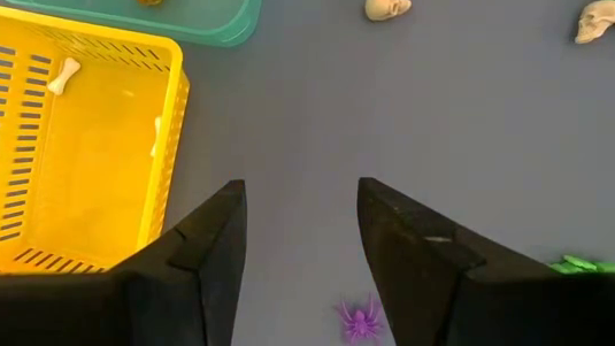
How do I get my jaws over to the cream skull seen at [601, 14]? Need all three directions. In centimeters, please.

Right: 16.5 centimeters, up: 4.8 centimeters, forward: 10.7 centimeters.

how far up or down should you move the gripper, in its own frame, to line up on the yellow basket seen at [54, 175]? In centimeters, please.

Down: 5.2 centimeters.

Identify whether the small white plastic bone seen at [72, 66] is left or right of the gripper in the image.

Left.

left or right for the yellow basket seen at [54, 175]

Left.

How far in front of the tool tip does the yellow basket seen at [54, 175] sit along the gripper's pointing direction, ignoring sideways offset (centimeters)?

12.1 centimeters.

